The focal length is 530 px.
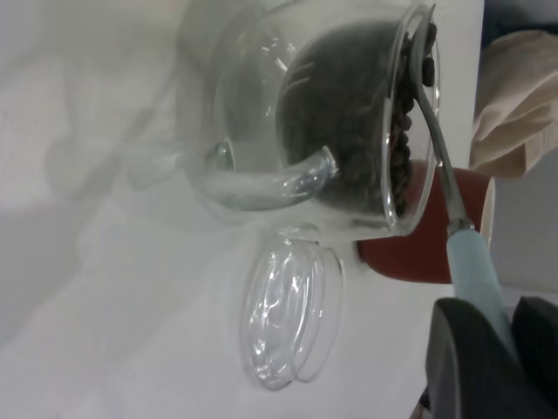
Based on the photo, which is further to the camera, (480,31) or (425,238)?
(480,31)

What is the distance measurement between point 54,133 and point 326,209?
0.098 meters

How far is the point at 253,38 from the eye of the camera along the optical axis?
0.805 ft

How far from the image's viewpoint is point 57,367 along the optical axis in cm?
16.8

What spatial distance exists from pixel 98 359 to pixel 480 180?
0.297 m

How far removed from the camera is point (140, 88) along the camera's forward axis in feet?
0.604

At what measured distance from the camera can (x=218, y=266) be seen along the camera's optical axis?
24.3 centimetres

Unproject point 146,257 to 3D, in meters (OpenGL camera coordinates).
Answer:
(-0.051, -0.016, -0.198)

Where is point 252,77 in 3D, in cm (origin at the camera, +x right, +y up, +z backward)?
(-1.5, 6.4, -24.9)

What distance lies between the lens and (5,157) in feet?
0.468

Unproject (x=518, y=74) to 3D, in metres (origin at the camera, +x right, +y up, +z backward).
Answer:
(0.421, 0.255, -0.974)

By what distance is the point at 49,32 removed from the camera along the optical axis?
0.490ft

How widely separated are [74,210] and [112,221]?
0.055 feet

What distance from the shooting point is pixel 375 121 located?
0.576ft

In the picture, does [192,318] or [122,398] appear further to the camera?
[192,318]

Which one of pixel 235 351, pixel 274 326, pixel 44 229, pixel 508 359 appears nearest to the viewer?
pixel 508 359

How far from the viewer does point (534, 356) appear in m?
0.116

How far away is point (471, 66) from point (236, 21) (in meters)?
0.655

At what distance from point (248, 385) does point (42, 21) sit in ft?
0.672

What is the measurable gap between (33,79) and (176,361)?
0.416 feet

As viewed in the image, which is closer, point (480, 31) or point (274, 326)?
point (274, 326)

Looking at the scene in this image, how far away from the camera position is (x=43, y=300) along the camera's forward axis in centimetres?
15.9

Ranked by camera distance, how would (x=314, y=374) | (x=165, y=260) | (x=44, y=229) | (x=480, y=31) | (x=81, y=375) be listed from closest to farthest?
(x=44, y=229) < (x=81, y=375) < (x=165, y=260) < (x=314, y=374) < (x=480, y=31)
